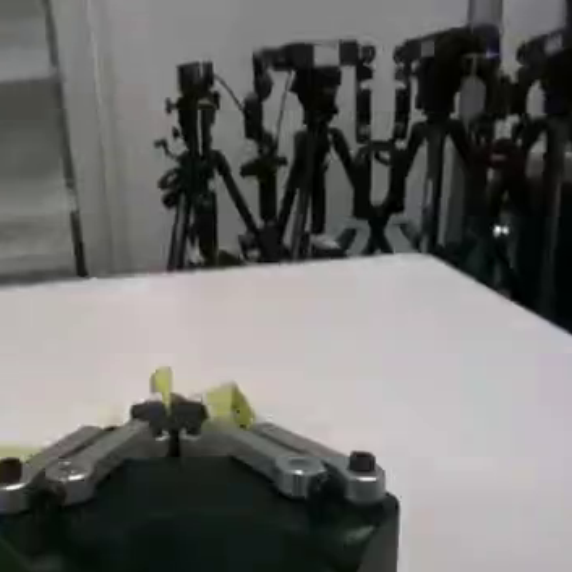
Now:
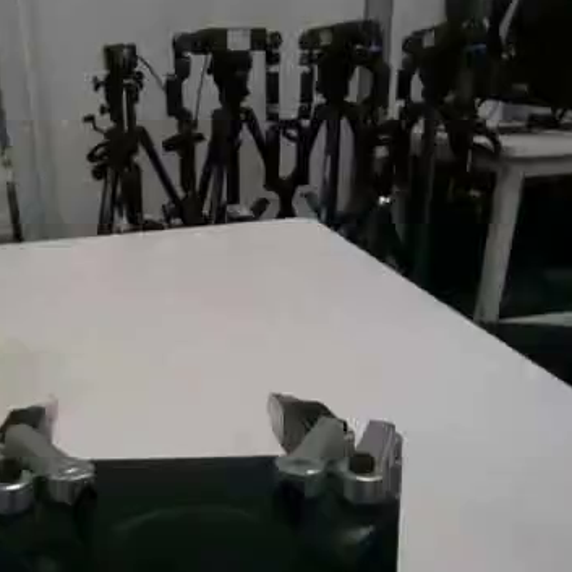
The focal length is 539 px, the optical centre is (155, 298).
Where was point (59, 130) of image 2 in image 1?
[129, 156]
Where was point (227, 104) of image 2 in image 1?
[312, 125]
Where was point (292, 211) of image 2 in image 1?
[385, 241]
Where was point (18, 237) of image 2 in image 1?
[82, 269]
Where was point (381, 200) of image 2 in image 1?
[496, 229]
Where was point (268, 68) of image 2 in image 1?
[358, 85]
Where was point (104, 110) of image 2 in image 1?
[177, 134]
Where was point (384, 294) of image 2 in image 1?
[552, 363]
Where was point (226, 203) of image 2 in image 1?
[309, 233]
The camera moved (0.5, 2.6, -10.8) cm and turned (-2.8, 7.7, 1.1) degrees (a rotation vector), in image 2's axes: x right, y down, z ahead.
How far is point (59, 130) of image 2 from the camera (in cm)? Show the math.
In image 1: (129, 156)
Lens distortion: small
Without the rotation = (129, 156) rotated by (2.8, -7.7, -1.1) degrees = (51, 126)
Disparity in x = 51 - 59 = -8 px, too small to triangulate
Estimated depth: about 159.9 cm
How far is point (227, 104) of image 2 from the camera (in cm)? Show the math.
In image 1: (312, 125)
Lens distortion: small
Without the rotation = (312, 125) rotated by (2.8, -7.7, -1.1) degrees = (234, 99)
Disparity in x = 234 - 227 = 7 px, too small to triangulate
Estimated depth: about 129.2 cm
